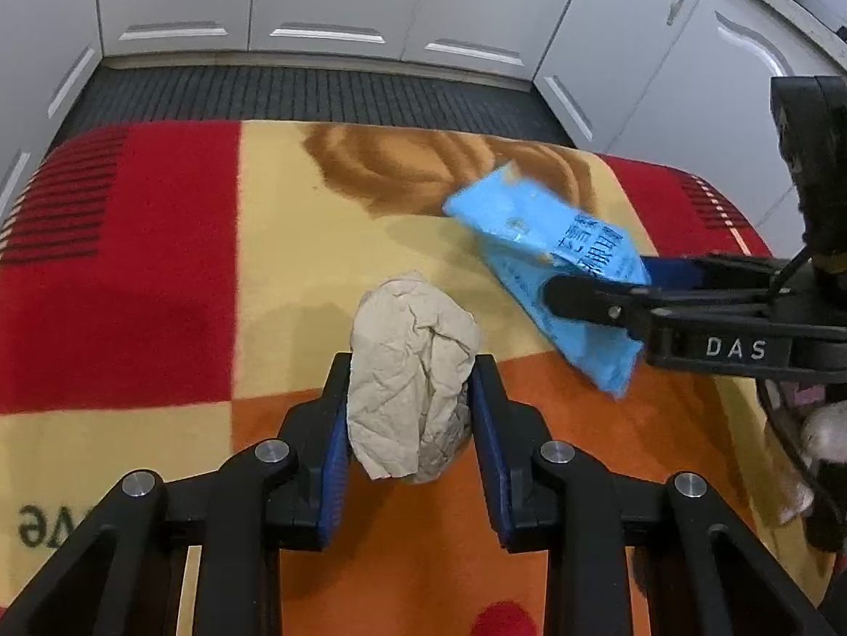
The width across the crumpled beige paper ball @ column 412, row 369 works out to 3 cm.
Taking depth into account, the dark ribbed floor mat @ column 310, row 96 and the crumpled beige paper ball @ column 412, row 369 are 118 cm apart.
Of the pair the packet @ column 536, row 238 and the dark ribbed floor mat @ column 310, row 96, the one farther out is the dark ribbed floor mat.
